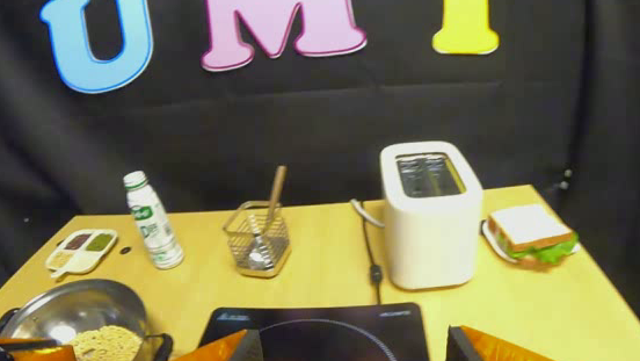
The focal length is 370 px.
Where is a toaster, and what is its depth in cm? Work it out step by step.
Location: (433, 187)
Edges: (382, 217), (481, 212)
Size in pixels = √((481 - 382)² + (217 - 212)²) = 99 px
True size ≈ 13.0 cm
Depth = focal length × true size / size in pixels = 370 × 13.0 / 99 = 48.6 cm
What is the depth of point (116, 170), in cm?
86.6
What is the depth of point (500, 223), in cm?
58.2
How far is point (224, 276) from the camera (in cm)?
60.2
